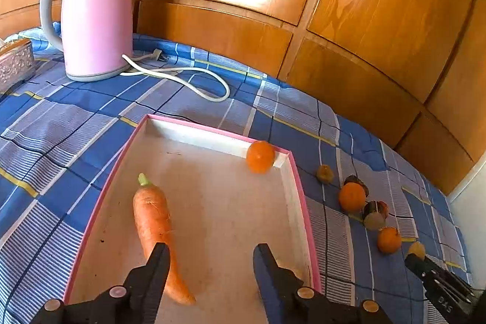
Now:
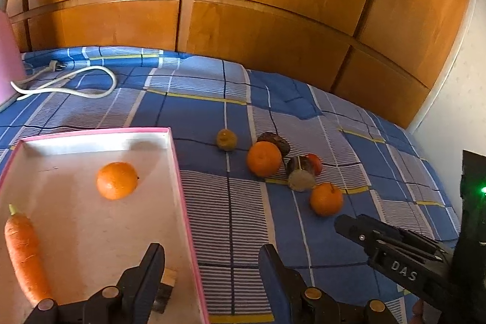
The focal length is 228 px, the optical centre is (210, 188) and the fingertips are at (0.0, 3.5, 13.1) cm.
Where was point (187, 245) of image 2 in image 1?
[310, 251]
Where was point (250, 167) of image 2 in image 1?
[340, 202]
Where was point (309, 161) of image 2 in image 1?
[381, 207]
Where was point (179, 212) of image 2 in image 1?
[300, 226]
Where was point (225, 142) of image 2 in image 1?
[324, 176]
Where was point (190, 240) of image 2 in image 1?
[313, 248]
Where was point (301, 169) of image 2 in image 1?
[377, 212]
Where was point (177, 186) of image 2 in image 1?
[298, 203]
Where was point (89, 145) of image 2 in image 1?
[213, 143]
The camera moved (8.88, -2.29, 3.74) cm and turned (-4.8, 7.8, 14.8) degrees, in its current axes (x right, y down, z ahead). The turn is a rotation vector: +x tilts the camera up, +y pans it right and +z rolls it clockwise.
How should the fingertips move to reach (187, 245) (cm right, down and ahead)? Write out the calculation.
In image 1: (310, 251)
Lens distortion: too large to triangulate
Estimated depth ≈ 16.2 cm
Right of the camera ≈ -1.7 cm
Down from the camera ≈ 4.2 cm
From the fingertips = (right, down, depth) - fingertips = (-1.7, 4.2, 16.2) - (0.0, 3.5, 13.1) = (-1.7, 0.7, 3.1) cm
If I closed now, would that point be between the fingertips? no
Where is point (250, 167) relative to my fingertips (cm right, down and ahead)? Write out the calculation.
In image 1: (340, 202)
Lens distortion: too large to triangulate
Estimated depth ≈ 25.3 cm
Right of the camera = (x - centre x) * depth / focal length = (250 - 210) * 25.3 / 228 = 4.4 cm
Down from the camera = (y - centre y) * depth / focal length = (167 - 188) * 25.3 / 228 = -2.3 cm
From the fingertips = (right, down, depth) - fingertips = (4.4, -2.3, 25.3) - (0.0, 3.5, 13.1) = (4.4, -5.8, 12.2) cm
If I closed now, would that point be between the fingertips? no
